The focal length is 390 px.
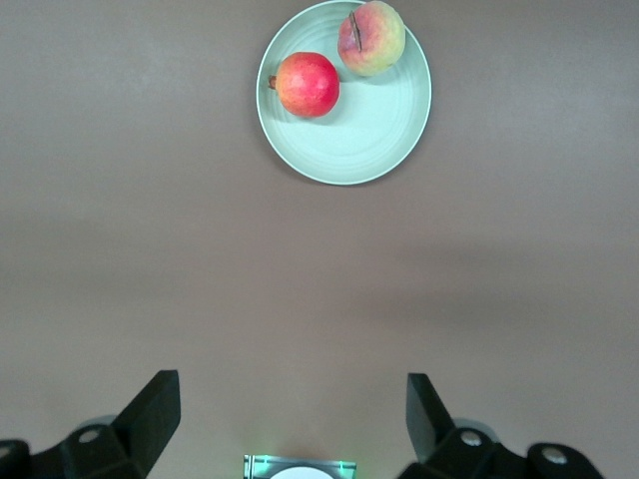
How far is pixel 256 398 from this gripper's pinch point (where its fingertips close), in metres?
0.523

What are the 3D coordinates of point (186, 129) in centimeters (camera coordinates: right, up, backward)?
(-18.7, 15.4, -52.9)

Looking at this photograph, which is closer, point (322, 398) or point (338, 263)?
point (338, 263)

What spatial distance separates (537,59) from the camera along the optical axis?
1.665 feet

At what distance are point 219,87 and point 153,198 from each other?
7.17 inches

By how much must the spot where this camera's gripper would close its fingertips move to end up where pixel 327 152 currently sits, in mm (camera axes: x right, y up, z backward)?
(19, 182, -367)

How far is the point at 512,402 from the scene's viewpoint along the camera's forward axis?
63.7 centimetres

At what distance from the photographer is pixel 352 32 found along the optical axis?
44.5 cm

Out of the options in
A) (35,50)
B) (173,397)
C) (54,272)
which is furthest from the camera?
(54,272)

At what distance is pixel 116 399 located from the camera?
0.637 meters

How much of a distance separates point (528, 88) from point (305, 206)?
34.3cm

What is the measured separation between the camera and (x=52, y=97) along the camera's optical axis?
51.8 cm

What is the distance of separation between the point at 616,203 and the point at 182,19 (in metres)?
0.653

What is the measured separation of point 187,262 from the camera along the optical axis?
1.893 ft

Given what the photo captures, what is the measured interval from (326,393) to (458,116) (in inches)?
18.53

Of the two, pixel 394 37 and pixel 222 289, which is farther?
pixel 222 289

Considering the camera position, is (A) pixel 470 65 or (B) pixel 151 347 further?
(B) pixel 151 347

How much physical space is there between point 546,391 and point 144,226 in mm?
690

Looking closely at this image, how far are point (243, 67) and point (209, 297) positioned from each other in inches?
13.19

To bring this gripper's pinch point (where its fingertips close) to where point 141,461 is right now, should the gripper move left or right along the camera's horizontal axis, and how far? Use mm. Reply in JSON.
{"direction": "left", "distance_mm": 45}

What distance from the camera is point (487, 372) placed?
2.044ft

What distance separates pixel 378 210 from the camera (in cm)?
55.7

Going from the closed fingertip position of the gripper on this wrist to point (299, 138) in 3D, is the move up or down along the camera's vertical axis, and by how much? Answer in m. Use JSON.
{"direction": "up", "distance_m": 0.200}

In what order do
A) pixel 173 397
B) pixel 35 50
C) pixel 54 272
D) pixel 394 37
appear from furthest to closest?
pixel 54 272 > pixel 35 50 > pixel 394 37 > pixel 173 397

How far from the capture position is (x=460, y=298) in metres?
0.591

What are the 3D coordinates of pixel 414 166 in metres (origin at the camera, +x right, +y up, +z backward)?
(0.130, 0.105, -0.542)

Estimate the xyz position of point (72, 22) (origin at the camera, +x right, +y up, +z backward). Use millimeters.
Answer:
(-323, 283, -495)
